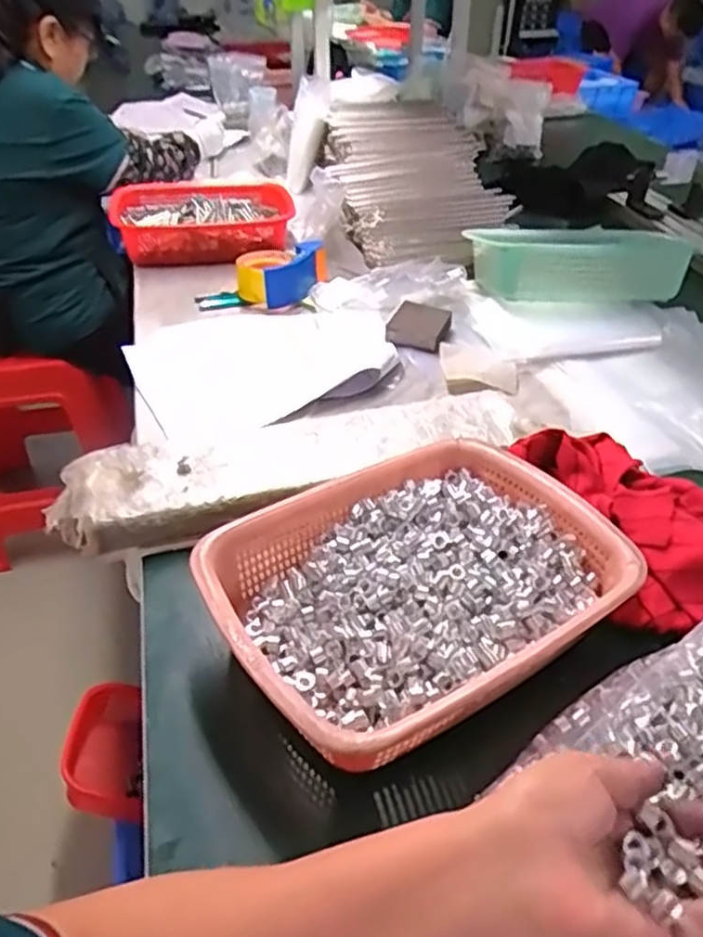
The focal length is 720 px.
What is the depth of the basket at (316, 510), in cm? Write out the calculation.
Edge pixels: (264, 695), (588, 503)
Real size ≈ 28.4 cm
Apparent size = √((588 − 264)² + (695 − 503)²) = 377 px
Depth = focal length × real size ÷ apparent size = 720 × 28.4 ÷ 377 = 54.2 cm
